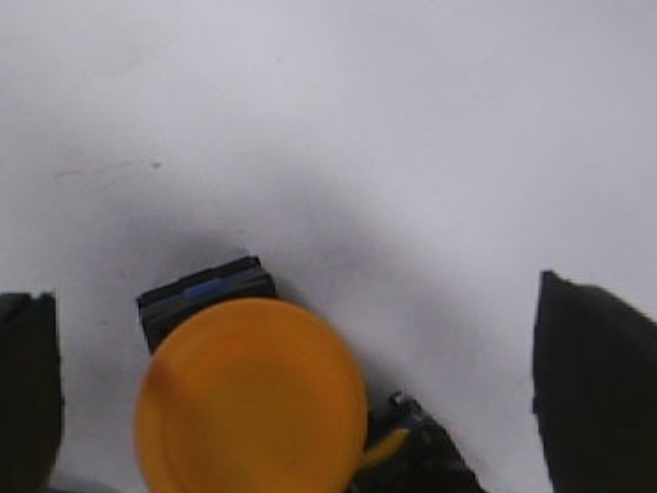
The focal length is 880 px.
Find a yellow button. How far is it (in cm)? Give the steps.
Location: (252, 400)
Opposite edges: (135, 421), (364, 421)
Size in the image = 364 − 135 = 229 px
Actual size ≈ 3.8 cm
Depth = focal length × actual size ÷ size in the image = 880 × 3.8 ÷ 229 = 14.6 cm
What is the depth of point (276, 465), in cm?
14.5
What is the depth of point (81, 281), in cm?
21.4
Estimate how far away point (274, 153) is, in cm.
22.4
